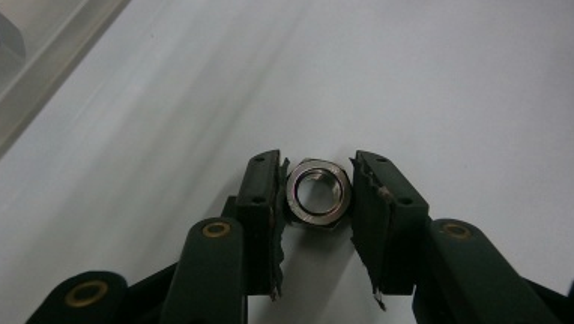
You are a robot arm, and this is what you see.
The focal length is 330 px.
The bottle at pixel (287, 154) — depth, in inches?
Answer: I can't find the bottle in this picture.
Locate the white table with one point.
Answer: (456, 78)
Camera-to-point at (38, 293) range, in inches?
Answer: ~4 inches.
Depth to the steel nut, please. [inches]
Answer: ~4 inches.
